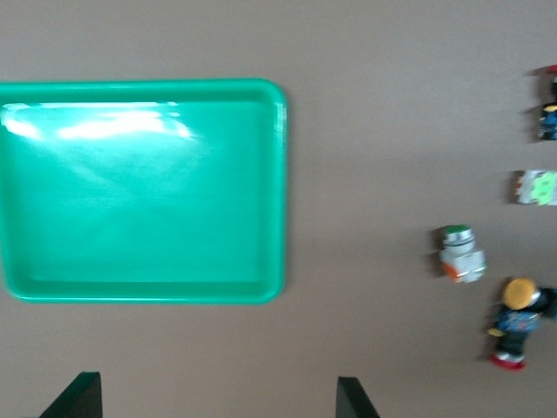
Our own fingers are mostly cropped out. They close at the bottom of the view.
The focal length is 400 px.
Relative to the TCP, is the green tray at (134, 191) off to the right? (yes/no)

no

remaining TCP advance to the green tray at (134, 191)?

around 0.319 m

